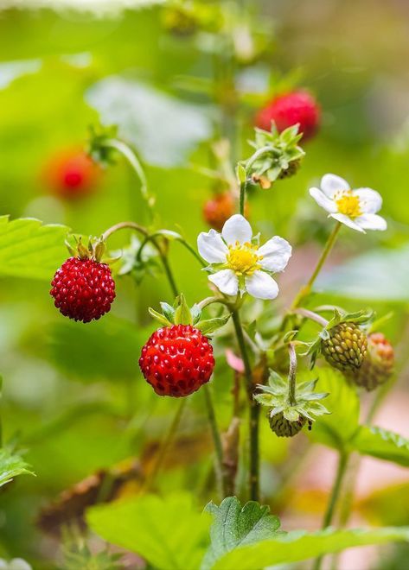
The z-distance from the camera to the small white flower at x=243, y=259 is 216mm.
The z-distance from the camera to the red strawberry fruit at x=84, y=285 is 210mm.
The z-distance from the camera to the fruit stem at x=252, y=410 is 224mm.
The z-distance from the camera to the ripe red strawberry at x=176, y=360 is 203mm.
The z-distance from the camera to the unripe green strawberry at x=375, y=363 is 238mm.
